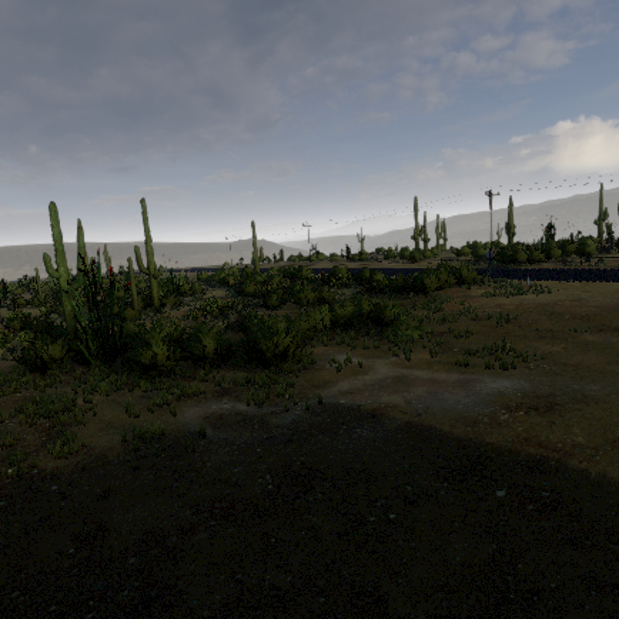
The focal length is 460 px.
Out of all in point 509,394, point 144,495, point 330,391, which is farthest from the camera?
point 330,391

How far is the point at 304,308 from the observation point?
31115 mm

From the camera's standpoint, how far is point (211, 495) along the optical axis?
871 cm

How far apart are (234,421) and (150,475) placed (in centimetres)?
325

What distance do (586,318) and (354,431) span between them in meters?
15.5

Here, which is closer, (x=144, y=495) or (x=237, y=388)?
(x=144, y=495)

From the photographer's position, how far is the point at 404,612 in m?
5.56

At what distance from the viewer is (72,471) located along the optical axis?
34.2 ft

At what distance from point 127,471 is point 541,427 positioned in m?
9.45

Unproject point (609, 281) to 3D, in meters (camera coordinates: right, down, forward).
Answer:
(19.63, -1.81, 30.64)

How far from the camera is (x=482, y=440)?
10.2 meters

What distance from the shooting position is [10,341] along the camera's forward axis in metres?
29.0

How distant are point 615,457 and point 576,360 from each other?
7.21 metres

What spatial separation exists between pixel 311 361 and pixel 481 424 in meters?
8.19

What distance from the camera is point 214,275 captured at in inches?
2782

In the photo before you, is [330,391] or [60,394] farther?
[60,394]

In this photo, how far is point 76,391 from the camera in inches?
662

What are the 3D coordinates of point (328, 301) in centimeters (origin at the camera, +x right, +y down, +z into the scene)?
(136, -57, 3385)

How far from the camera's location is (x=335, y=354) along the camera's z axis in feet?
64.6

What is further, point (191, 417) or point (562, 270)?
point (562, 270)

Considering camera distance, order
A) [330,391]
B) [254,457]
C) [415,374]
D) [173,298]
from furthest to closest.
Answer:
[173,298] > [415,374] > [330,391] > [254,457]

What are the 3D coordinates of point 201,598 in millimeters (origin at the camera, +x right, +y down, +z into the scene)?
(-1449, 3857, 6012)

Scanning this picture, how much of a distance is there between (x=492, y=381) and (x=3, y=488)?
1324 cm
